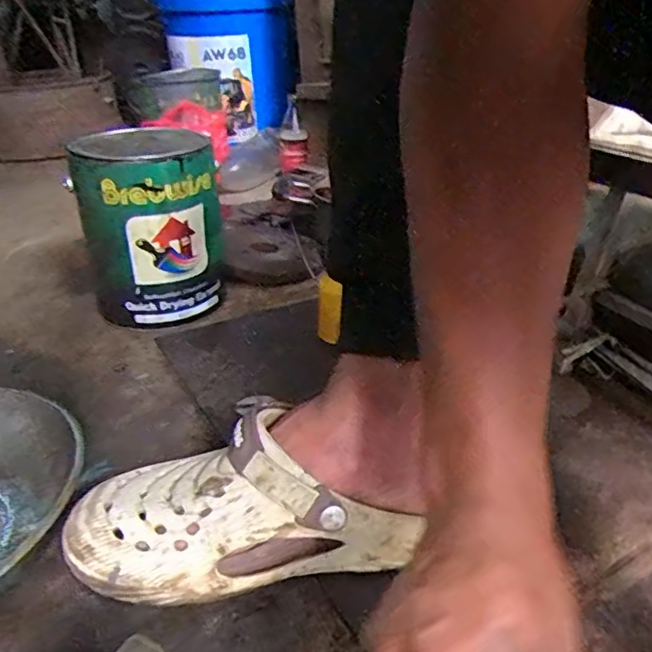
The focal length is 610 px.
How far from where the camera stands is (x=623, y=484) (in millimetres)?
478

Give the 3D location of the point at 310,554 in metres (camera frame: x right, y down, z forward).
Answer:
(-0.010, 0.148, 0.398)

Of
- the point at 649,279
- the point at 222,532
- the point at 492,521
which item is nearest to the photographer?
the point at 492,521

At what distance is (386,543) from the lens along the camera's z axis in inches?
15.43

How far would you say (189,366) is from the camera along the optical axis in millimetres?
667

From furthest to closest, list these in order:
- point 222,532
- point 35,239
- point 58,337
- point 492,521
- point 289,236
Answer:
point 35,239 → point 289,236 → point 58,337 → point 222,532 → point 492,521

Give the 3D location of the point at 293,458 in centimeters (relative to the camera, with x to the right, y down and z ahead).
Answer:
(-2.0, 8.3, 38.1)

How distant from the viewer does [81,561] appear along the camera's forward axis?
14.65 inches

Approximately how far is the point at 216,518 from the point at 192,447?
20.0cm

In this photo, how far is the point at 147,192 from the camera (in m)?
0.697

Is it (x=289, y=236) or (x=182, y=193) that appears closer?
(x=182, y=193)

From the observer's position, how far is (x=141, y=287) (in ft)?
2.488

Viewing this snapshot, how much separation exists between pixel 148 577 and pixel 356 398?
0.165 metres

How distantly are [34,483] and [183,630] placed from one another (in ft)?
0.672

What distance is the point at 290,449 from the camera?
38.3cm

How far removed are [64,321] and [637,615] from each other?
736 millimetres

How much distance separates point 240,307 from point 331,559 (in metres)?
0.491

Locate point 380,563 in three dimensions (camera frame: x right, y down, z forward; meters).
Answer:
(0.036, 0.155, 0.401)

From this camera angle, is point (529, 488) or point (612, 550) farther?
point (612, 550)

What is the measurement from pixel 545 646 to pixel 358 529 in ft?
0.591

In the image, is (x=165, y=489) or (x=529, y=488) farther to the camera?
(x=165, y=489)

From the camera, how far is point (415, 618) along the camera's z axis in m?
0.230

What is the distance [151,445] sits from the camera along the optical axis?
569 mm
